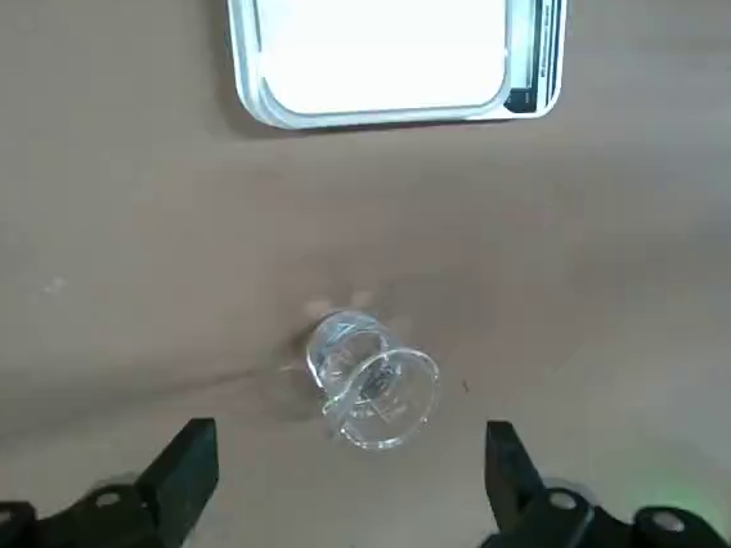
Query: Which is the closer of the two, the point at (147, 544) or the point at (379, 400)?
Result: the point at (147, 544)
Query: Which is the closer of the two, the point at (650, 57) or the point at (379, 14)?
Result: the point at (379, 14)
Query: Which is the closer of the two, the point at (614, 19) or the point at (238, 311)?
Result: the point at (238, 311)
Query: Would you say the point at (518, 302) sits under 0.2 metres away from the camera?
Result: no
